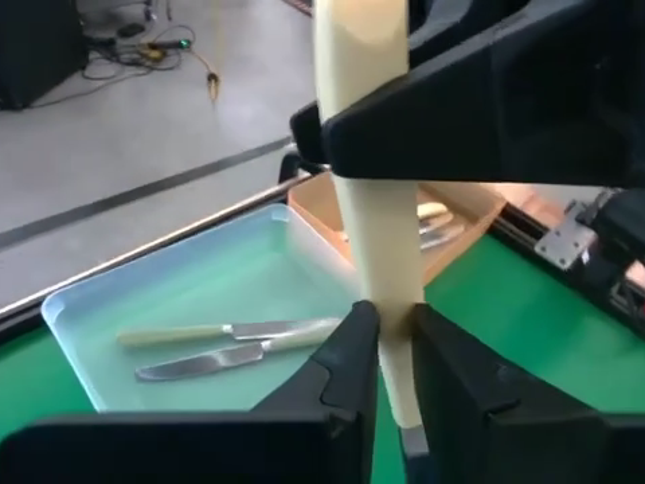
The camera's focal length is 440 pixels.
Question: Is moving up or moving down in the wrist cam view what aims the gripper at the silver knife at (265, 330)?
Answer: Down

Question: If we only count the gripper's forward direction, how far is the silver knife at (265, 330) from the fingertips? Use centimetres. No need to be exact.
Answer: 30 centimeters

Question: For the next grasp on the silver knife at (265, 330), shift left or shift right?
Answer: Left

